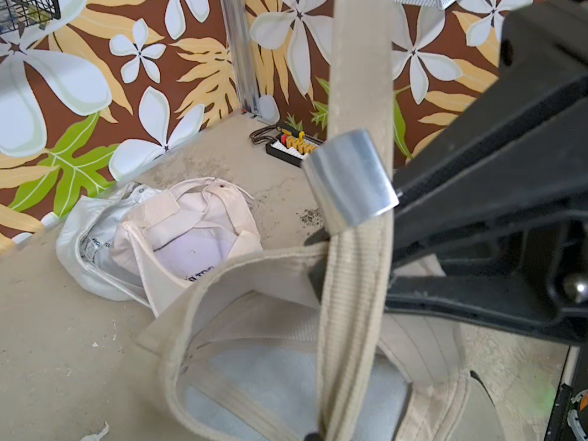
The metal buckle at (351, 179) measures 1.8 centimetres across.
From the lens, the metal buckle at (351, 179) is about 8.8 centimetres away.
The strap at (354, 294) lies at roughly 8.7 centimetres from the camera.
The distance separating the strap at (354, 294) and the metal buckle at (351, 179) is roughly 2.5 centimetres.
